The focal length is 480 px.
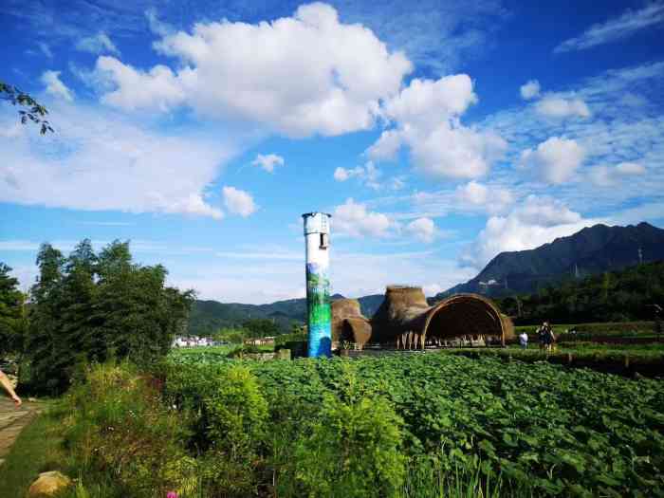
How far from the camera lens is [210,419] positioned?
6320mm

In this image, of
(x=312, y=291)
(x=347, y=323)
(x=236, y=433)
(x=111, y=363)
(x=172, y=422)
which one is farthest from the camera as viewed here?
(x=347, y=323)

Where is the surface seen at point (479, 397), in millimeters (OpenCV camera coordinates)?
(2339, 2362, 7535)

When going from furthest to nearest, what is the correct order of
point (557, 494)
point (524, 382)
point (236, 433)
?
point (524, 382) → point (236, 433) → point (557, 494)

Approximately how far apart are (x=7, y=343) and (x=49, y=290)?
20.6 m

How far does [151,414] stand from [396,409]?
383 centimetres

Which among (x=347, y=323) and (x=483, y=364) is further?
(x=347, y=323)

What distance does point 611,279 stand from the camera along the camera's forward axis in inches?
2029

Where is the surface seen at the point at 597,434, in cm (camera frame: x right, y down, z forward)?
(302, 212, 541)

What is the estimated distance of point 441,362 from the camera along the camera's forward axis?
14.5 metres

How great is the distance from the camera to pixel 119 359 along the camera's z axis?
14.8 metres

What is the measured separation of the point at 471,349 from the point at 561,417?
14.1 m

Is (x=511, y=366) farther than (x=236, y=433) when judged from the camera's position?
Yes

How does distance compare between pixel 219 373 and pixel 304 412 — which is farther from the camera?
pixel 219 373

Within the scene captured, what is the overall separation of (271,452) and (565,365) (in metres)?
11.9

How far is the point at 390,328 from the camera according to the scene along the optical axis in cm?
2966

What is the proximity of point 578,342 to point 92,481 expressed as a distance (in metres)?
21.6

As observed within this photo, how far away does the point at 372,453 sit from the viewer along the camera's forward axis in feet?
11.6

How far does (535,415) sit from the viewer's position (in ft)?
20.8

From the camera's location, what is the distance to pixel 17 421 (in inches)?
424

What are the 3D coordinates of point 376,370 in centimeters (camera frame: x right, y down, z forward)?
(108, 297, 1162)

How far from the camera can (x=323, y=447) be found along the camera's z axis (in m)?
3.76

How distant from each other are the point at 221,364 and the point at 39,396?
462 inches
